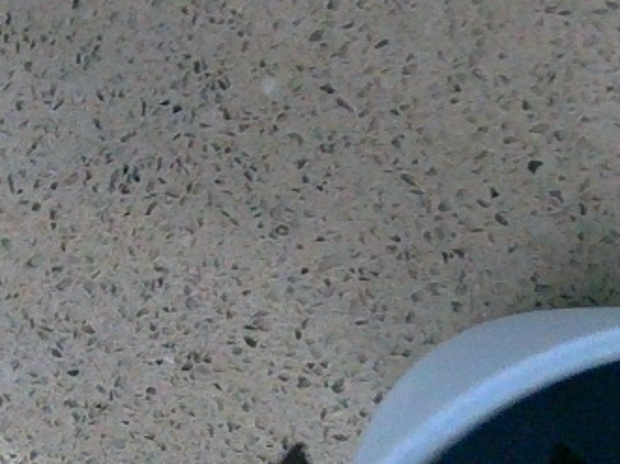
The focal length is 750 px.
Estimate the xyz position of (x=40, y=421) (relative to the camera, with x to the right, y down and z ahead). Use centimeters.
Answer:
(-6.2, 4.4, 17.2)

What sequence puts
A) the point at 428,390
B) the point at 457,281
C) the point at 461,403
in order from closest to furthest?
1. the point at 461,403
2. the point at 428,390
3. the point at 457,281

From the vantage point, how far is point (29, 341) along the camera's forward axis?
0.568 feet

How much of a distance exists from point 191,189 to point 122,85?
29mm

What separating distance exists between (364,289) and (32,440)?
84mm

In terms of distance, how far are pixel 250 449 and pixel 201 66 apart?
8.8 centimetres

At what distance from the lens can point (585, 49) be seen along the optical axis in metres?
0.169

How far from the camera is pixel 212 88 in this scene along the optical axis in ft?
0.572

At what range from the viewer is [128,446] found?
0.556 ft

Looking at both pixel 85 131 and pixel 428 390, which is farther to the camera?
pixel 85 131

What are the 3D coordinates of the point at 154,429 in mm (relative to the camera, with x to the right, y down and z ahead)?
(-36, 45, 169)

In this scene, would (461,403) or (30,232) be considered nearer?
(461,403)

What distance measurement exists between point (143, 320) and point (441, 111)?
82 mm

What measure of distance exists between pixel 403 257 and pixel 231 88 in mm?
54

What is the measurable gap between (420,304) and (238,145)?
54 millimetres

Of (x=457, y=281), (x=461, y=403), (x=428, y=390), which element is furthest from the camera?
(x=457, y=281)

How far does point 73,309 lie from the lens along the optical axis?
0.567 ft

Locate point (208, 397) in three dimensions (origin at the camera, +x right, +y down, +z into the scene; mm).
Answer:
(-23, 38, 169)

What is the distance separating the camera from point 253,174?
0.172 m

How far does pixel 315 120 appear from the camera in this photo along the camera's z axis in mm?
172

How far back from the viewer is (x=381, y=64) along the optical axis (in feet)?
0.564

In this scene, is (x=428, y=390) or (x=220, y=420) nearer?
(x=428, y=390)

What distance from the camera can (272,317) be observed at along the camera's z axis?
6.67 inches
